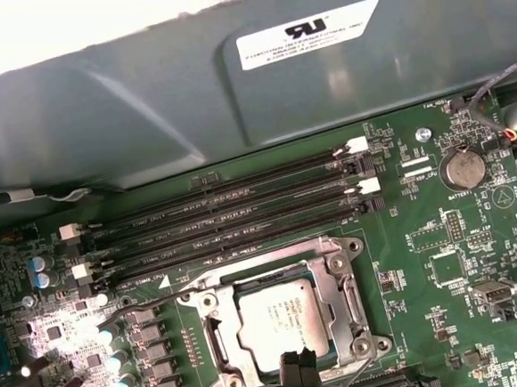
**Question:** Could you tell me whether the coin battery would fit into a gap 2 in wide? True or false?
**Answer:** True.

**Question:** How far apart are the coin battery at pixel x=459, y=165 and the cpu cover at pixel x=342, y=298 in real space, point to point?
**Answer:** Approximately 3.6 in.

